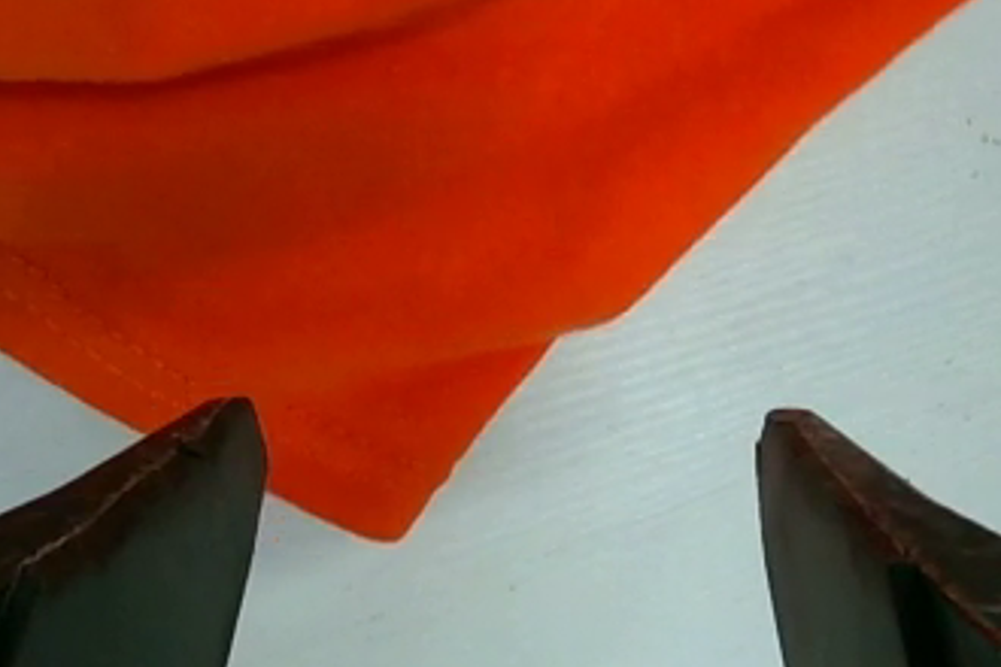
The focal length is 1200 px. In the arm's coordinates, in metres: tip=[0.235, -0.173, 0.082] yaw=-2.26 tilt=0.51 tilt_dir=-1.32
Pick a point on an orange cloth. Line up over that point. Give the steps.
Orange cloth: pixel (377, 46)
Where the gripper would land: (409, 245)
Error right in the image ≈ -0.003 m
Error up in the image ≈ 0.035 m
Image right, in the arm's axes = (cos(yaw), sin(yaw)) = (cos(-2.26), sin(-2.26)) = (-0.636, -0.772)
Image up, in the arm's axes = (-sin(yaw), cos(yaw)) = (0.772, -0.636)
Move = error right × image right + error up × image up = -0.003 × (-0.636, -0.772) + 0.035 × (0.772, -0.636) = (0.029, -0.020) m
Goal = tip + move = (0.235, -0.173) + (0.029, -0.020) = (0.264, -0.193) m
Distance to move = √(0.029² + (-0.020)²) = 0.035 m
Already lined up (within 0.02 m)? 0.035 ≥ 0.02, so no
